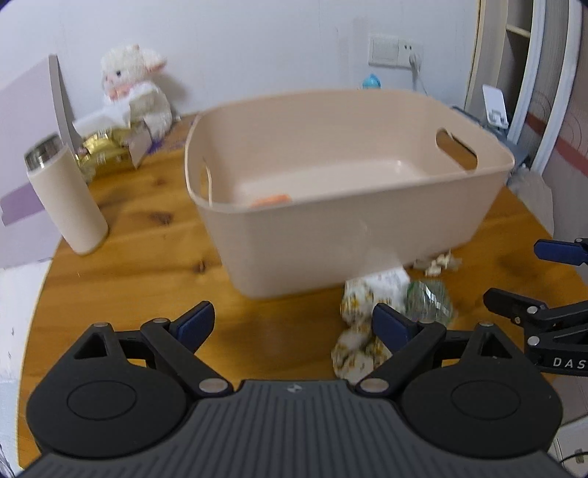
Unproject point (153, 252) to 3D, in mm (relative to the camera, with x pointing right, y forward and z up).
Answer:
(-160, 285, -13)

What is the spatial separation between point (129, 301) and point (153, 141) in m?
0.380

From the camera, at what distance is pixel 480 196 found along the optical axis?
0.195 meters

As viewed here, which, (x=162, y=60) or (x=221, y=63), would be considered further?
(x=221, y=63)

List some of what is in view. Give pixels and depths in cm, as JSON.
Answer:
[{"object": "beige bin", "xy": [331, 235], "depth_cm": 17.9}, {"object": "flask", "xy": [65, 199], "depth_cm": 23.0}, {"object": "wooden desk", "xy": [146, 265], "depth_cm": 27.2}]

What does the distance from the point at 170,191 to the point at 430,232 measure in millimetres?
336

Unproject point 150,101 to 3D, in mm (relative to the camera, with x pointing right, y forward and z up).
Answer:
(-286, 444, 277)

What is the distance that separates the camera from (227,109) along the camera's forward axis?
0.278m

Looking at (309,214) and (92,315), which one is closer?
(309,214)

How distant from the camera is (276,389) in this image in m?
0.059

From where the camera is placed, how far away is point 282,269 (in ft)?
0.649

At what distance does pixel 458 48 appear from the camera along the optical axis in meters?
0.565

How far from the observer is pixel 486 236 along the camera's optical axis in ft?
0.921

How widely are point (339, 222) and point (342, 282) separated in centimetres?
8.3

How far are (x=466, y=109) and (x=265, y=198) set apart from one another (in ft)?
2.728

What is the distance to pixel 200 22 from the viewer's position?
17.14 inches

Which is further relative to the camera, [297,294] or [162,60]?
[162,60]

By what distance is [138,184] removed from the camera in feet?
1.268
